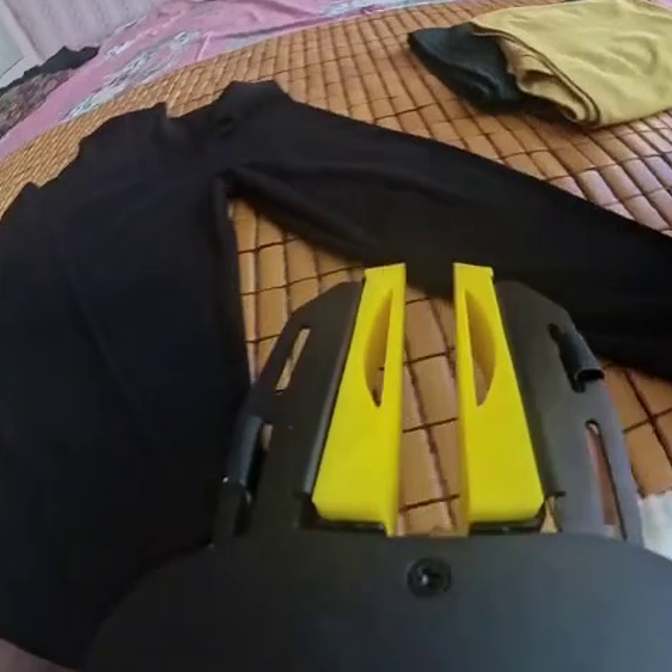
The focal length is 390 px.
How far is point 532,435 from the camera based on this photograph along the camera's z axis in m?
0.067

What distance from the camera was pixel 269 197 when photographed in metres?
0.368

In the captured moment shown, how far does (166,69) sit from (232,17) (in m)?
0.324

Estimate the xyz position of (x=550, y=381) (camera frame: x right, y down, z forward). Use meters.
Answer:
(0.043, 0.011, 0.073)

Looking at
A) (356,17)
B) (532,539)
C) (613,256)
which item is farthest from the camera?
(356,17)

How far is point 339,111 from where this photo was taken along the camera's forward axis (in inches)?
17.90

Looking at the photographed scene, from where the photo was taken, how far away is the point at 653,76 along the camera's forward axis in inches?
12.12

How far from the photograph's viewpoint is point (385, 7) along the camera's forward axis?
0.656 meters

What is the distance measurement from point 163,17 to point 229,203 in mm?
1486

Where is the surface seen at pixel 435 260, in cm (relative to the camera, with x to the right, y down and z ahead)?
(7.6, -5.7, 29.2)

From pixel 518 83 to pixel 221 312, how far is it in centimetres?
39.1

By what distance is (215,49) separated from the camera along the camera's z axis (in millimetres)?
737

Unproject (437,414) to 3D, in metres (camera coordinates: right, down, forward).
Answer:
(0.063, 0.051, 0.244)

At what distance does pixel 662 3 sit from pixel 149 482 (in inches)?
47.13

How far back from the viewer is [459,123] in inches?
14.97

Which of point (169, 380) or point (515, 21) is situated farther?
point (515, 21)

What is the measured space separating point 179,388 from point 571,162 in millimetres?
405

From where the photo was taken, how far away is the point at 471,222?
0.980 ft

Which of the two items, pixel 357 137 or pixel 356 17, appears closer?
pixel 357 137

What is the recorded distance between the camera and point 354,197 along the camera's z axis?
13.56 inches

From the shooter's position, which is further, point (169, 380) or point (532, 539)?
point (169, 380)

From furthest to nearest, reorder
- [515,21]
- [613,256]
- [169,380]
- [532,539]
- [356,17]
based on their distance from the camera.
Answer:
1. [356,17]
2. [515,21]
3. [169,380]
4. [613,256]
5. [532,539]

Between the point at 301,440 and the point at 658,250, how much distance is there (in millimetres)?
314
